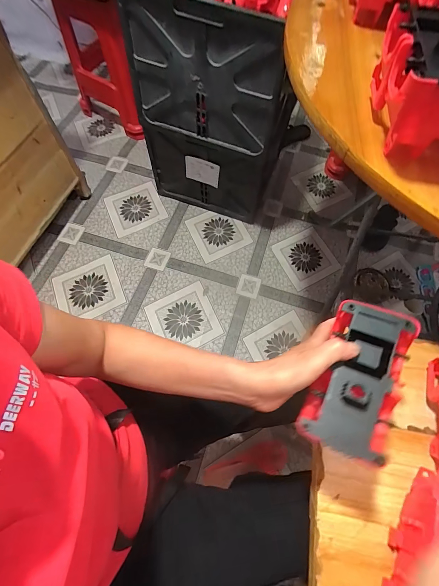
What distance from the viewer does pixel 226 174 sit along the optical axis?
1018 mm

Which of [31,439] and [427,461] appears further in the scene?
[427,461]

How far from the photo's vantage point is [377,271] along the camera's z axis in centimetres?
111.5

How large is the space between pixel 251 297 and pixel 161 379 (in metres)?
0.748

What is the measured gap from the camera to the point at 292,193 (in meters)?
1.299

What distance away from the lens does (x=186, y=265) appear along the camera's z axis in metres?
1.108

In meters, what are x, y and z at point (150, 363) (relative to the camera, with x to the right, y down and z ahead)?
(-0.078, 0.082, 0.332)

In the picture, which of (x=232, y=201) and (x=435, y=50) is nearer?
(x=435, y=50)

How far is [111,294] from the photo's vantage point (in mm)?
1056

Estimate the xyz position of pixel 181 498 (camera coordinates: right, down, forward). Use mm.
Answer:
(-56, 319, 439)

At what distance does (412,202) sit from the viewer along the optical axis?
1.047ft

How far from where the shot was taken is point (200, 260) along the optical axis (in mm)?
1119

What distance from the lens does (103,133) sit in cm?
140.7

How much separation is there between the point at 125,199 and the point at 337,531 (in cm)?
125.3

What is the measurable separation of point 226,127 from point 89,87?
0.903m

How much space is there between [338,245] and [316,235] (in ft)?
0.324

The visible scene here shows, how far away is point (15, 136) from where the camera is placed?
866 mm

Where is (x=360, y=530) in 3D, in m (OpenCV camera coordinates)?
(0.163, 0.273, 0.317)

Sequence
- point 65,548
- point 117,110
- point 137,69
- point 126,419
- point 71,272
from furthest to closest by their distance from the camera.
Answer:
point 117,110 → point 71,272 → point 137,69 → point 126,419 → point 65,548

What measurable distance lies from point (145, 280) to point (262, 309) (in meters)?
0.441

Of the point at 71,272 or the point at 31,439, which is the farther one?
the point at 71,272

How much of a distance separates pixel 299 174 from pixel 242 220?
396 millimetres

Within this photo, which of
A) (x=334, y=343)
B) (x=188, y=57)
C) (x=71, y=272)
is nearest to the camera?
(x=334, y=343)
